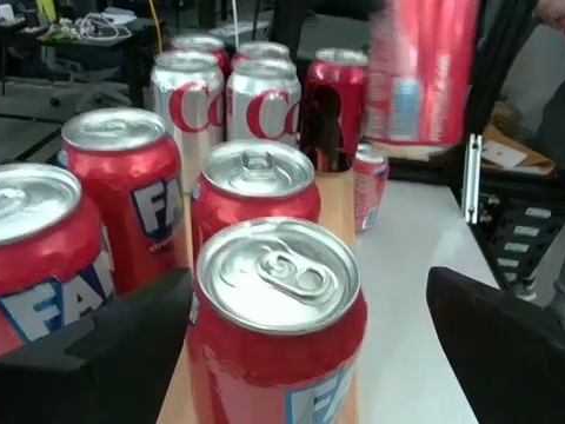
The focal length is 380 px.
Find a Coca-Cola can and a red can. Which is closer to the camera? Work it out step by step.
Coca-Cola can: pixel (264, 88), depth ≈ 31.2 cm
Red can: pixel (337, 72), depth ≈ 36.4 cm
Comparison: 31.2 < 36.4
Closer: Coca-Cola can
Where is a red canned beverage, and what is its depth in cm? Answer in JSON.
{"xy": [13, 265], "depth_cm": 13.2}
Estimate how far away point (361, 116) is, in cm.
39.4
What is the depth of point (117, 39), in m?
2.050
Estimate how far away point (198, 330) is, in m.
0.120
